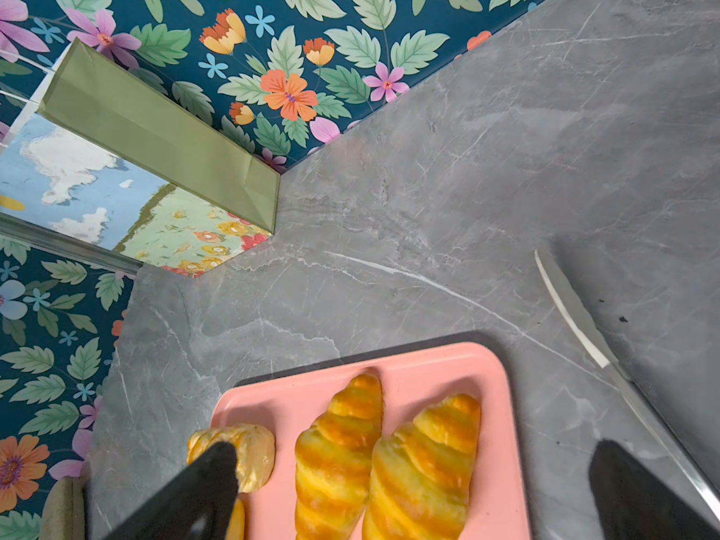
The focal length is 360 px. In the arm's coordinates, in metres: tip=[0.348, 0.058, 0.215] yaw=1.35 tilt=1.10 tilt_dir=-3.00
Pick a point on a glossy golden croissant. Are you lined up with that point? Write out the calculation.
Glossy golden croissant: pixel (414, 522)
Spot straight below the gripper: (582, 464)
Error right in the picture ≈ -0.102 m
Error up in the picture ≈ -0.030 m
Picture right, in the arm's axes = (cos(yaw), sin(yaw)) = (cos(1.35), sin(1.35)) = (0.219, 0.976)
Picture up, in the arm's axes = (-sin(yaw), cos(yaw)) = (-0.976, 0.219)
Move = error right × picture right + error up × picture up = -0.102 × (0.219, 0.976) + (-0.030) × (-0.976, 0.219) = (0.007, -0.106) m
New position = tip + move = (0.348, 0.058) + (0.007, -0.106) = (0.355, -0.048) m
Length of the move = √(0.007² + (-0.106)²) = 0.106 m
Lined up (within 0.02 m)? 0.106 ≥ 0.02, so no
